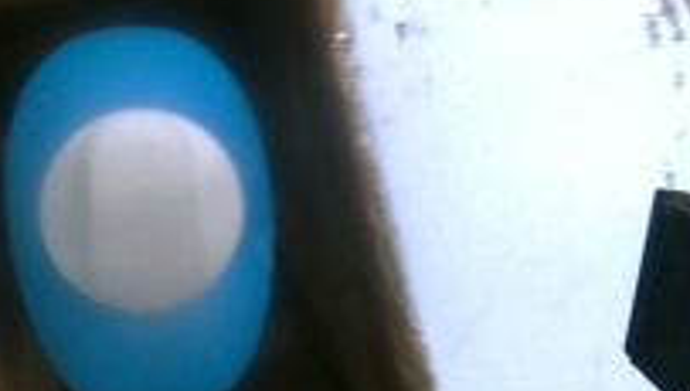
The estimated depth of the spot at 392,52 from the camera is 33.6 centimetres.
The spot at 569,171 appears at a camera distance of 37.2 centimetres.
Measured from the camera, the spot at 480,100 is 35.2 centimetres away.
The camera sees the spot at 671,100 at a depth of 38.7 centimetres.
